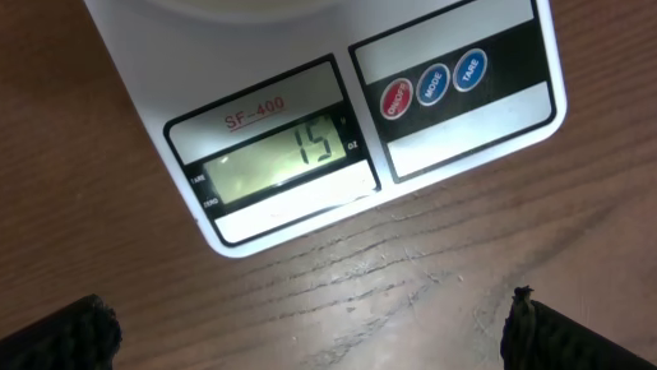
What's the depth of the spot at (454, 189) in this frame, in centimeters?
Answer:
18.3
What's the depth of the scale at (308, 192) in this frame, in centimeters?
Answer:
16.2
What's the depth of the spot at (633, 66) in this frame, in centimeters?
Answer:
17.6
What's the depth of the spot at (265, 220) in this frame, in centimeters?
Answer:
16.4
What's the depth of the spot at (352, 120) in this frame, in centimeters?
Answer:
15.5
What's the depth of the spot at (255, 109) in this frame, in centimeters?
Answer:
14.9
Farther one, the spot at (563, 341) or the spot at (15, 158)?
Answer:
spot at (15, 158)
